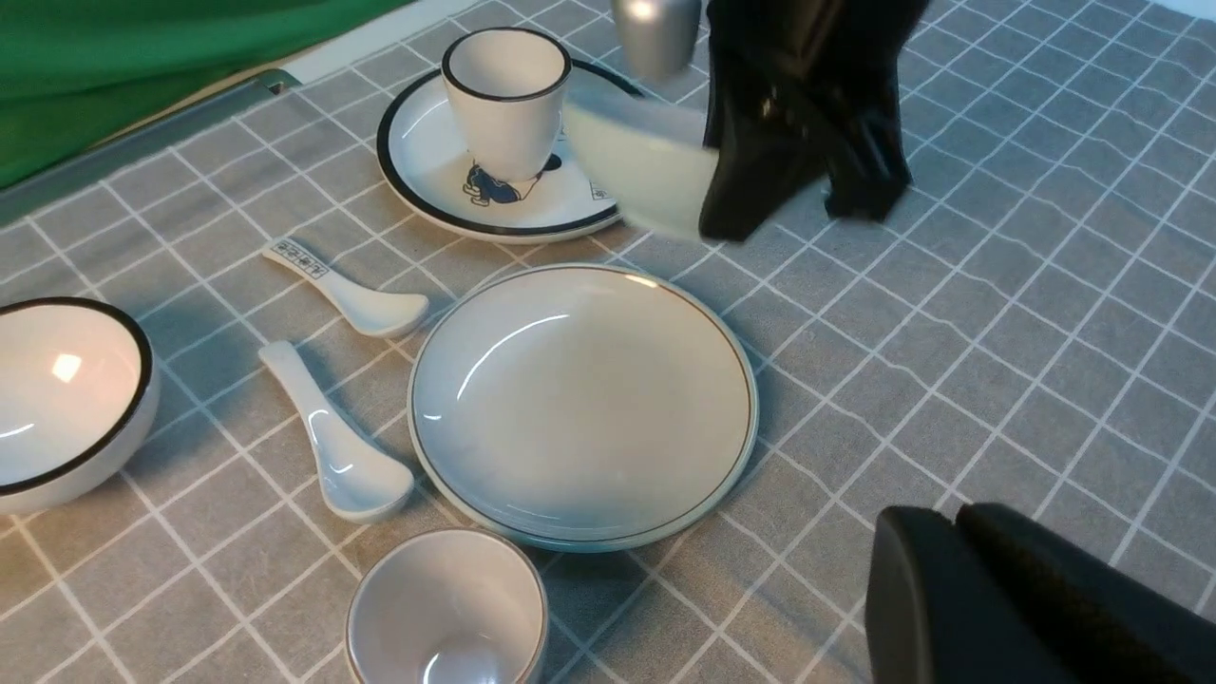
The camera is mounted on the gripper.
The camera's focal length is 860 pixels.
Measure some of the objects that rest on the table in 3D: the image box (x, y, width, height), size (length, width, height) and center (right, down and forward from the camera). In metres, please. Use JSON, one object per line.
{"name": "white ceramic spoon", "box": [261, 238, 167, 100], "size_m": [0.120, 0.031, 0.019], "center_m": [-0.155, -0.033, 0.498]}

